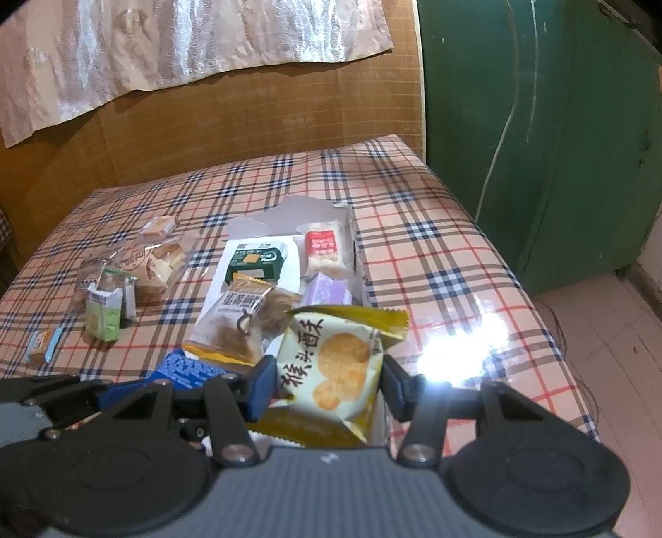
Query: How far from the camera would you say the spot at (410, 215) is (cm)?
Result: 41.2 cm
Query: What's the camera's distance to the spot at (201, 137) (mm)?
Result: 761 mm
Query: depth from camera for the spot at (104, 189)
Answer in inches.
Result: 27.9 in
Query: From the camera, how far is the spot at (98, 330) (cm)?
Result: 27.3 cm
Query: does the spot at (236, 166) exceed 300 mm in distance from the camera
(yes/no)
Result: Yes
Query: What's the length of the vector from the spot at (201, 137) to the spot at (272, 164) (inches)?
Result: 13.8 in
